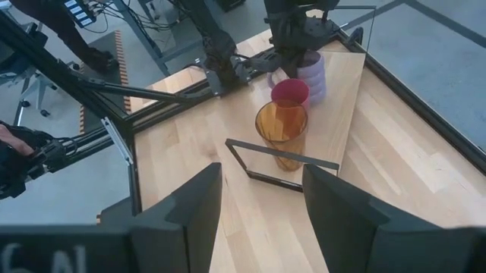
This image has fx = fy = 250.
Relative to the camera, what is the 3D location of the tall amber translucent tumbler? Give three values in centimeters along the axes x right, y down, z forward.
(7.8, -3.1, 49.2)
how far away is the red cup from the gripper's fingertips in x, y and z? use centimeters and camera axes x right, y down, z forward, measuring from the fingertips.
(9.2, -11.6, 40.6)
